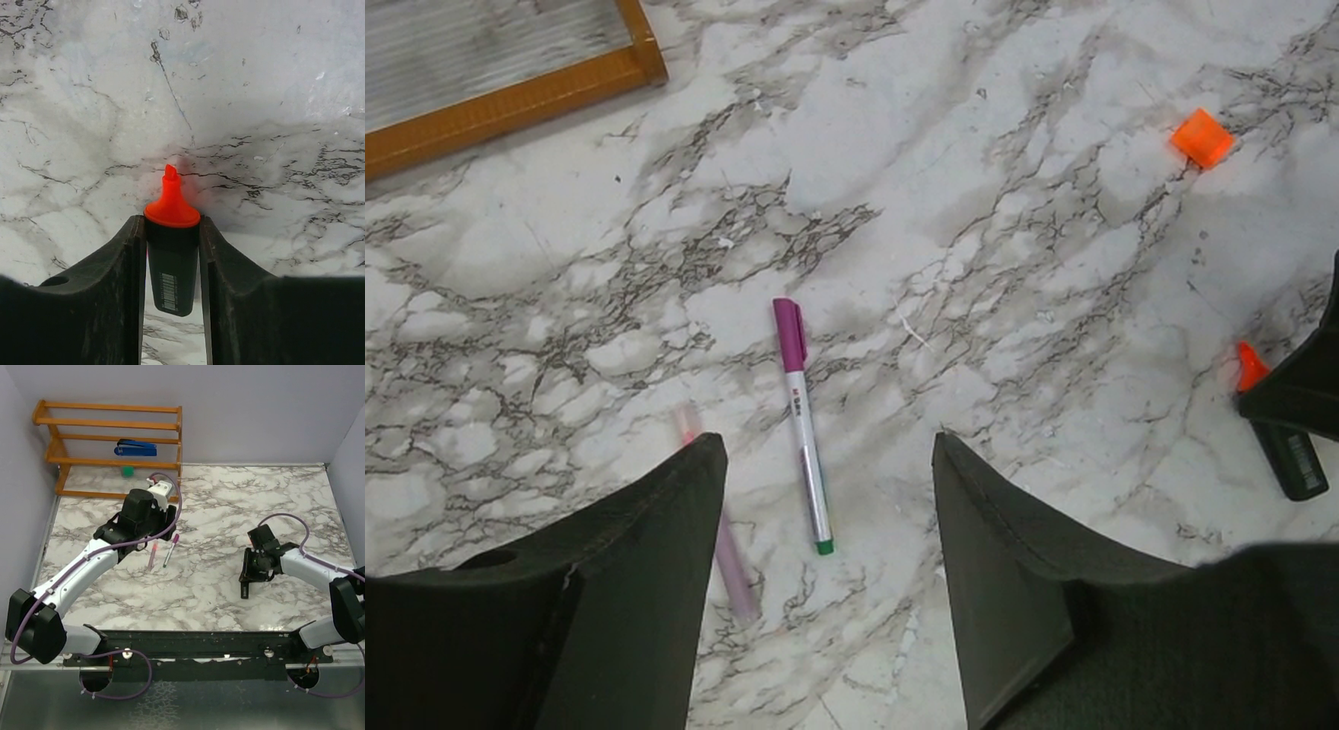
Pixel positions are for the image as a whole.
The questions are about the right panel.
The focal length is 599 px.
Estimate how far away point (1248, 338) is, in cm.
36.9
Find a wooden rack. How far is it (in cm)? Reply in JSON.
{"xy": [501, 108], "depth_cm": 31.3}
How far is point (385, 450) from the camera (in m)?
0.31
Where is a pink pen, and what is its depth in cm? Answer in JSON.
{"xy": [727, 550], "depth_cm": 31.5}
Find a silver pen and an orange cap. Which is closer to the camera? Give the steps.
Silver pen: at (807, 456), depth ≈ 32.7 cm
Orange cap: at (1202, 135), depth ≈ 36.7 cm
Compare the depths: 32.7 < 36.7
Closer to the camera: silver pen
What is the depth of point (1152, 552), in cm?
34.6
